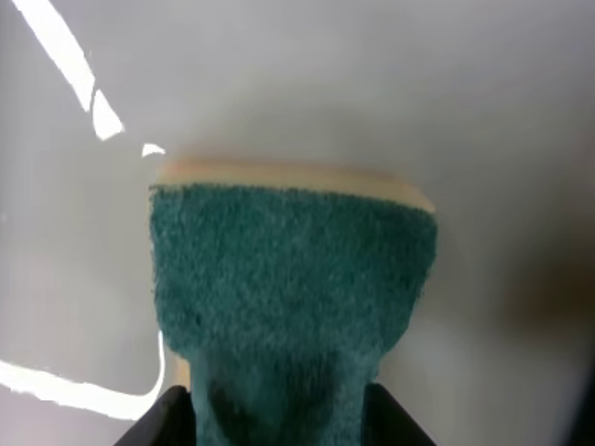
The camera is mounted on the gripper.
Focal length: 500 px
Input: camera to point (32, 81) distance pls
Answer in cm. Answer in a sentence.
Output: Seen from the camera, point (32, 81) lies at a depth of 11.0 centimetres.
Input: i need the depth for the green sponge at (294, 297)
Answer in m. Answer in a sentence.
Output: The green sponge at (294, 297) lies at roughly 0.093 metres from the camera.
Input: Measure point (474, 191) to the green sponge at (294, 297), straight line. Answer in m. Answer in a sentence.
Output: A straight line from point (474, 191) to the green sponge at (294, 297) would be 0.055 metres long.
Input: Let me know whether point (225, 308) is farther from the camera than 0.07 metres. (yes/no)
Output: Yes.
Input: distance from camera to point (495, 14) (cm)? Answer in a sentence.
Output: The distance between the lens and point (495, 14) is 11.2 centimetres.
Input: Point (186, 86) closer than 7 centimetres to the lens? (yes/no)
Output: No.
